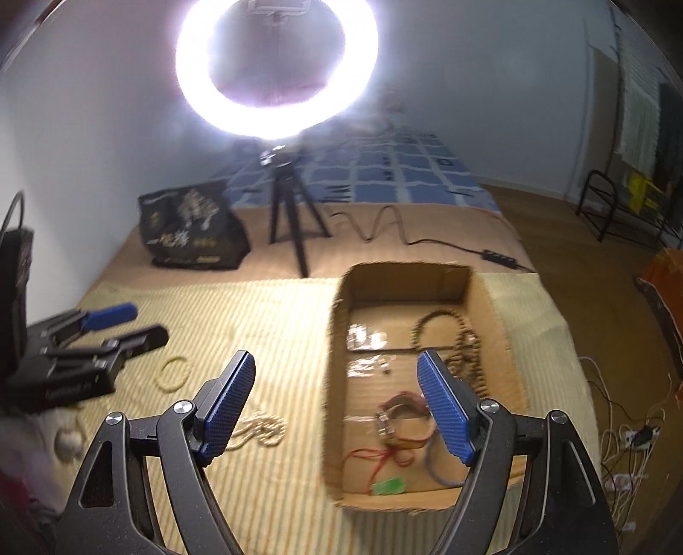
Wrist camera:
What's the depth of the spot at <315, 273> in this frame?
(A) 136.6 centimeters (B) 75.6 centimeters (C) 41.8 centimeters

C

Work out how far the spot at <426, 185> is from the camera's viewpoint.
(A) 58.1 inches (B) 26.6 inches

B

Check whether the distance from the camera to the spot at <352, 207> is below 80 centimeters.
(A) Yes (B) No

A

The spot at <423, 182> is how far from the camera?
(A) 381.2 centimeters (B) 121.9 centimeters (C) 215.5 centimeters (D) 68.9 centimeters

D

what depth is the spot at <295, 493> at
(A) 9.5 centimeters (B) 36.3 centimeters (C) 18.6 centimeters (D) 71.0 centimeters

C

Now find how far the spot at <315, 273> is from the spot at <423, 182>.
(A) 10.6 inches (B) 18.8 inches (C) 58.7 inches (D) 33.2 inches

B

